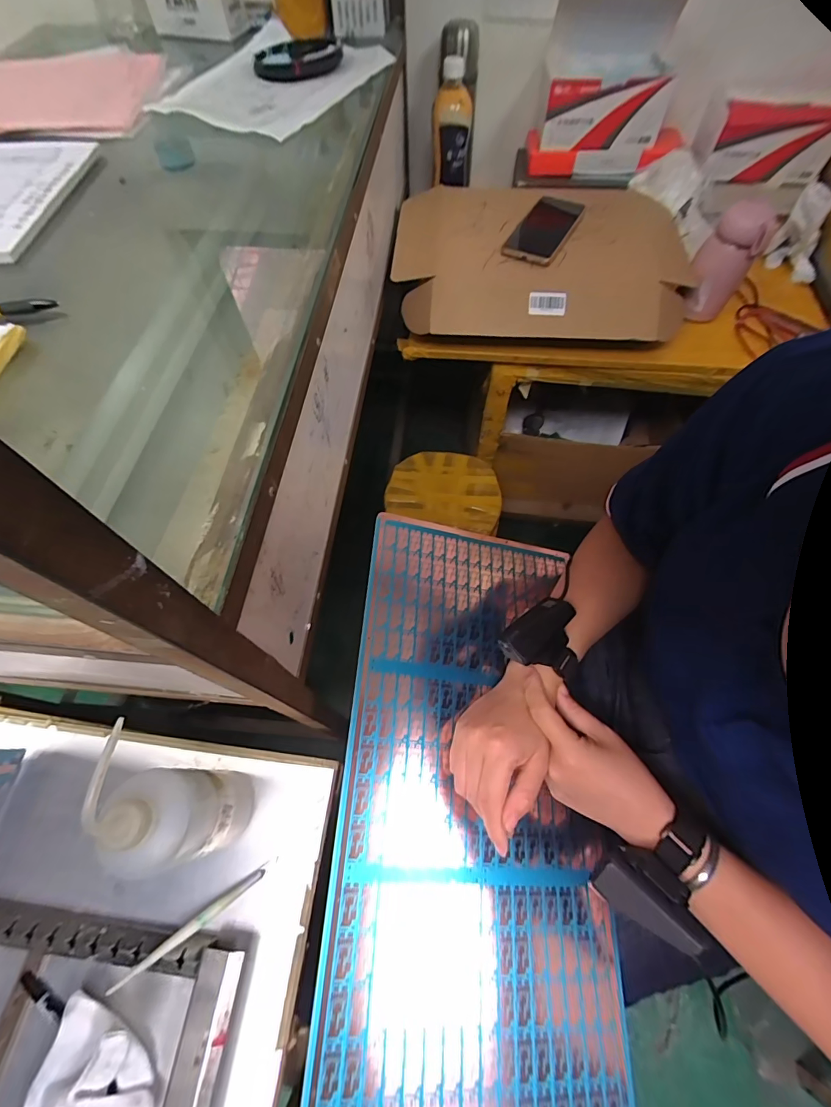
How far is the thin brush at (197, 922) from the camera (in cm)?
39.0
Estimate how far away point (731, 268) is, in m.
0.600
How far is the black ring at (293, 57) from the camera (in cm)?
59.4
